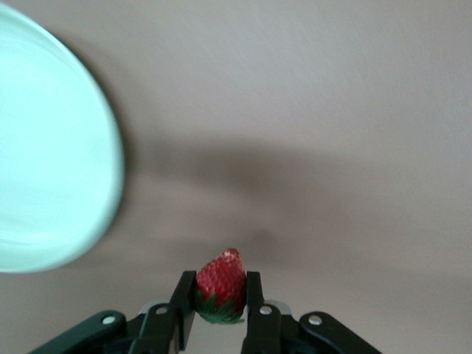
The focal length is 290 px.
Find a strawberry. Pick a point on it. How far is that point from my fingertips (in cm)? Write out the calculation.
Where the fingertips would meet: pixel (220, 288), depth ≈ 16.4 cm
Strawberry: pixel (221, 286), depth ≈ 13.8 cm
Forward = object depth - fingertip depth = 13.8 - 16.4 = -2.6 cm
Right of the fingertips ≈ 0.2 cm
Down from the fingertips ≈ -1.1 cm
Straight-line distance = sqrt(forward^2 + right^2 + down^2) = sqrt((-2.6)^2 + 0.2^2 + (-1.1)^2) = 2.8 cm
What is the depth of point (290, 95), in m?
0.206
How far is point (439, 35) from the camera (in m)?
0.191
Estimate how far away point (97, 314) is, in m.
0.110
